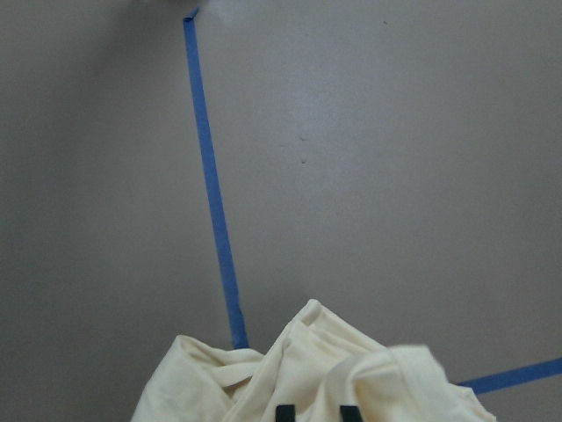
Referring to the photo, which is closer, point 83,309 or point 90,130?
point 83,309

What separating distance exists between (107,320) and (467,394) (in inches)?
9.43

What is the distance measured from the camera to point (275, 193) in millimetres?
313

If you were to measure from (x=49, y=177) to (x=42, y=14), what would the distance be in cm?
16.0

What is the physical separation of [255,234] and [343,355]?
0.340 feet

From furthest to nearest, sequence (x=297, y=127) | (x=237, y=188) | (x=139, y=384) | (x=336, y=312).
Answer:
(x=297, y=127)
(x=237, y=188)
(x=336, y=312)
(x=139, y=384)

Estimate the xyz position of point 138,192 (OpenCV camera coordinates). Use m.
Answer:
(-0.107, -0.012, 0.302)

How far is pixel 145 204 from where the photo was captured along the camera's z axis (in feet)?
0.98

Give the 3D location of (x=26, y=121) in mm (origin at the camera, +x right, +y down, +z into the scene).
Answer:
(-198, -68, 315)

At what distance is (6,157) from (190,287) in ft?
0.56

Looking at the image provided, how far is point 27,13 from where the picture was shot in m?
0.35

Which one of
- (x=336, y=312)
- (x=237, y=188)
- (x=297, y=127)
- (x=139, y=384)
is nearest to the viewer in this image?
(x=139, y=384)

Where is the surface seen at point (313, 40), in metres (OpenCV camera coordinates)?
(0.029, -0.154, 0.371)

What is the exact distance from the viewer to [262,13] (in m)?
0.38

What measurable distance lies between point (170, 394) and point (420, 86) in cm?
31.5

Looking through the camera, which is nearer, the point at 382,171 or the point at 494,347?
the point at 494,347

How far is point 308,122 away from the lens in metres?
0.34

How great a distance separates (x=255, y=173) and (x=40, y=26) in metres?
0.23

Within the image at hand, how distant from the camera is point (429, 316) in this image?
0.949ft

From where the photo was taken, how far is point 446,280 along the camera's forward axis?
0.30 m

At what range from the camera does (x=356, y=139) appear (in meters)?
0.34

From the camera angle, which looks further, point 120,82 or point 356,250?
point 120,82

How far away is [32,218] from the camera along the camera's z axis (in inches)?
11.33
